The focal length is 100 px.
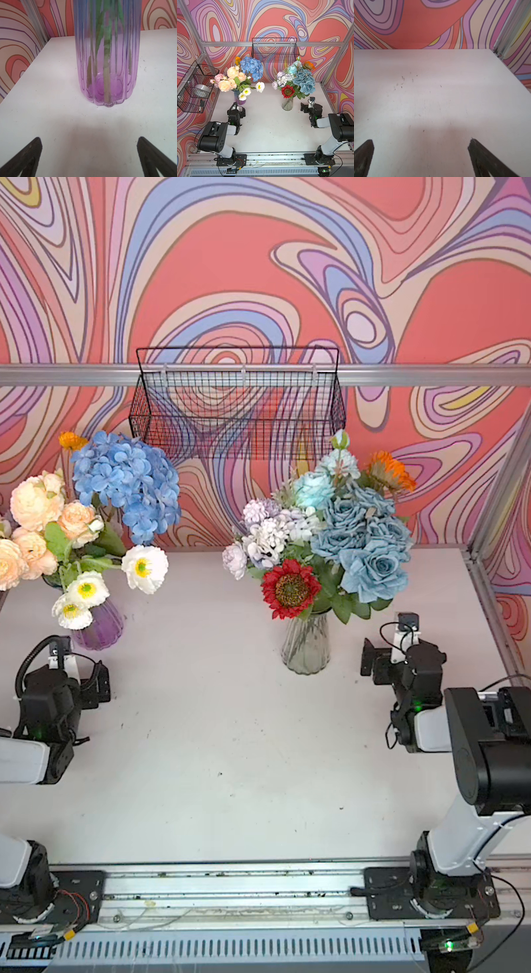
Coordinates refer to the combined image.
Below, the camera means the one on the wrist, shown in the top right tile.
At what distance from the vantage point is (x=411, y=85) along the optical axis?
236 millimetres

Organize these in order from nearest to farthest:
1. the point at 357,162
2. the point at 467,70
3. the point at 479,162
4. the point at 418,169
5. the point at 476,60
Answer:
the point at 357,162, the point at 479,162, the point at 418,169, the point at 467,70, the point at 476,60

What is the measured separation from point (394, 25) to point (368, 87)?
0.798ft

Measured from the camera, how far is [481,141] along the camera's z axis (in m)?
0.179

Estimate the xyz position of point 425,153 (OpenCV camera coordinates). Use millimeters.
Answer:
(-27, 93, 149)

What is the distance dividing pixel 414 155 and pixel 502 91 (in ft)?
0.765

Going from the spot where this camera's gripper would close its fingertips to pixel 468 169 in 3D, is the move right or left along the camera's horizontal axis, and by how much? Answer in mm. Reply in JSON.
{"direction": "right", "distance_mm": 56}

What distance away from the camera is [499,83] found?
287 millimetres

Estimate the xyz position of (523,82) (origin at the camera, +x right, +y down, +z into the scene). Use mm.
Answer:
(250, -19, 381)

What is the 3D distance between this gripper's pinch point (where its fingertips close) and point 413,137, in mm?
78

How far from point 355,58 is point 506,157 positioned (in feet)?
1.446

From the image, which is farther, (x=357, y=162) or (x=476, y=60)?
(x=476, y=60)

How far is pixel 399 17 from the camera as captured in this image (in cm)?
31.7

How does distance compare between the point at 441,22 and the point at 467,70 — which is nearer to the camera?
the point at 467,70

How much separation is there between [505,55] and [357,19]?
22.09 inches

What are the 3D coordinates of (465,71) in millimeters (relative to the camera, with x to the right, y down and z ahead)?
(60, -46, 303)

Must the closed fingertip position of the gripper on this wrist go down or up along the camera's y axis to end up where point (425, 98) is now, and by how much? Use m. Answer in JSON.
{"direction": "up", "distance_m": 0.030}

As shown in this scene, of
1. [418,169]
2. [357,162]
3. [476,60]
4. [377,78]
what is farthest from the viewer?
[476,60]

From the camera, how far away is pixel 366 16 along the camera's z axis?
0.293m

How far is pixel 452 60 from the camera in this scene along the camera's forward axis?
337 mm

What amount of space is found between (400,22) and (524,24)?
0.398 m

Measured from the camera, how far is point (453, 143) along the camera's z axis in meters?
0.166

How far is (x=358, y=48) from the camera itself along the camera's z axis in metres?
0.348

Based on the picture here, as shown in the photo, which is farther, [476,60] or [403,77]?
[476,60]

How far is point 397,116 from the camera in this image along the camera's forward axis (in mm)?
177

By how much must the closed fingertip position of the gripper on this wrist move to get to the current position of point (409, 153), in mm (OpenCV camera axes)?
(-28, 43, 52)

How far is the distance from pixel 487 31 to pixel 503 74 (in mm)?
183
